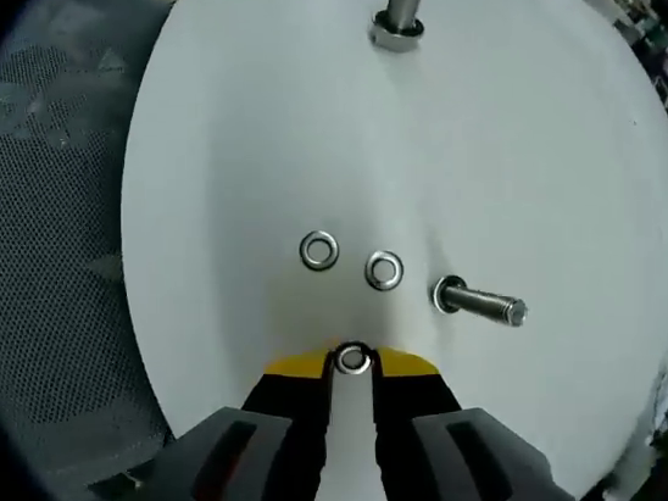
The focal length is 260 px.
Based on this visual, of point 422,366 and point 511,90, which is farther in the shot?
point 511,90

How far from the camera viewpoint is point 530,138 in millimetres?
130

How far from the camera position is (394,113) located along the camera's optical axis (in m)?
0.131

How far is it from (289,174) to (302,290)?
0.060 m

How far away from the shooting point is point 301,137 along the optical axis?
0.130 metres

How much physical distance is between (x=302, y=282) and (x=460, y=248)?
0.085 meters

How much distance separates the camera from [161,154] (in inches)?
5.15

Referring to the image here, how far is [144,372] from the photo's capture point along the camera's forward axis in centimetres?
12.7

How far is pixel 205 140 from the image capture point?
5.15 inches

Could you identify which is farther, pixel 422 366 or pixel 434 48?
pixel 434 48

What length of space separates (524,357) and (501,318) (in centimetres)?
10.0

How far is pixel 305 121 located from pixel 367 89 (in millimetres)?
43

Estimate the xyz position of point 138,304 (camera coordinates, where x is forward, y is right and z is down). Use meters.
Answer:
(0.127, -0.124, 0.036)

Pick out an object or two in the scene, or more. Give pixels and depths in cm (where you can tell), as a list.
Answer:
- white table (237, 128): 13.1 cm
- slim threaded stud (480, 304): 8.5 cm
- thicker stud (400, 4)

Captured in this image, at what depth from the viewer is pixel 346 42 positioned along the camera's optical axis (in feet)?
0.440

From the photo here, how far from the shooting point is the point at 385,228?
128mm

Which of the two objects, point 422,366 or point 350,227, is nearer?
point 422,366

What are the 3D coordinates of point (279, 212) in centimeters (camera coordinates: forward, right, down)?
(12.8, -2.8, -1.9)
